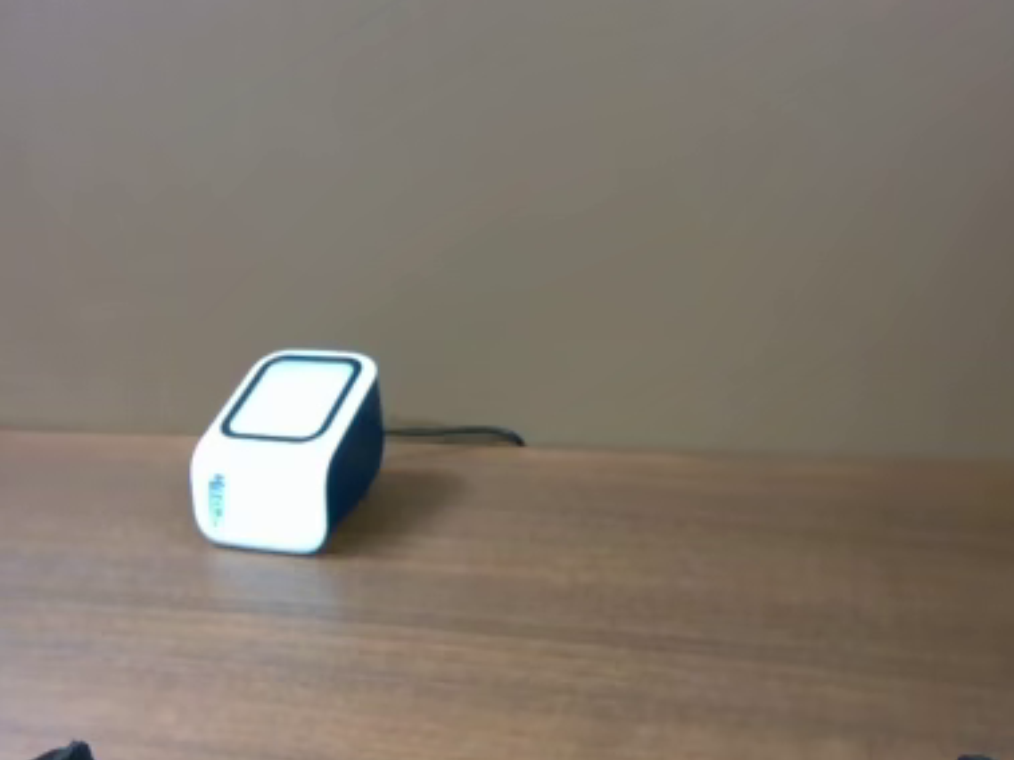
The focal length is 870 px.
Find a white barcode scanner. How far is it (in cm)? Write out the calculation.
Position in the image: (290, 448)
Edge pixels: (193, 452), (381, 452)
Apparent size = 381 - 193 = 188 px
True size ≈ 11.2 cm
Distance from the camera = focal length * true size / apparent size = 870 * 11.2 / 188 = 51.8 cm
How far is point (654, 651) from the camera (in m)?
0.416
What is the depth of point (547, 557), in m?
0.498
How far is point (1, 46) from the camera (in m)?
0.580
